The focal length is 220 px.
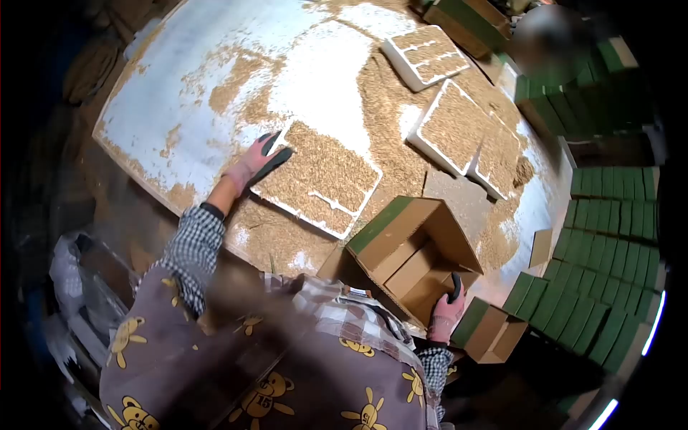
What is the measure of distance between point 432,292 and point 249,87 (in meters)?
0.735

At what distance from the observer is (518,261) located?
68.2 cm

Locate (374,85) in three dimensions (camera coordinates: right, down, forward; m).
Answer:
(0.094, -0.347, 0.513)

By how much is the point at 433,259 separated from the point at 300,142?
0.466 metres

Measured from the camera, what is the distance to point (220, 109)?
0.473m

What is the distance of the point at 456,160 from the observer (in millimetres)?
513

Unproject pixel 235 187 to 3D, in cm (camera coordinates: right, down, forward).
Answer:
(-18.7, -5.0, 36.3)

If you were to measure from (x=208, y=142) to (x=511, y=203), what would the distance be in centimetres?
101.2

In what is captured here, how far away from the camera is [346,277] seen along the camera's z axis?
0.549 metres

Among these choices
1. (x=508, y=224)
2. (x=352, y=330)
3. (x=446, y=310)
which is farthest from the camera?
(x=508, y=224)

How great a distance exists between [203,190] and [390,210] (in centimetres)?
47.8

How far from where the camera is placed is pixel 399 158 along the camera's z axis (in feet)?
1.784

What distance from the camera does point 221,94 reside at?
46.6cm

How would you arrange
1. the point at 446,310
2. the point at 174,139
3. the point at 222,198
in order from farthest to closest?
the point at 174,139, the point at 446,310, the point at 222,198

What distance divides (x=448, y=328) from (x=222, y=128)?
0.714 metres

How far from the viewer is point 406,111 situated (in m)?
0.550

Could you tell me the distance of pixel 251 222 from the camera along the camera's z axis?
0.508 meters

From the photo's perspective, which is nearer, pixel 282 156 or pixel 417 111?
pixel 282 156

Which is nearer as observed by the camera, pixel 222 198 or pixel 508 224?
pixel 222 198

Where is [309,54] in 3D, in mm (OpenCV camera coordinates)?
(-83, -452, 494)

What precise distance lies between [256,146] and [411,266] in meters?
0.487

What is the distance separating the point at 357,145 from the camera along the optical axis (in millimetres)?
544

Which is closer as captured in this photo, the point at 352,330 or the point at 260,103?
the point at 352,330
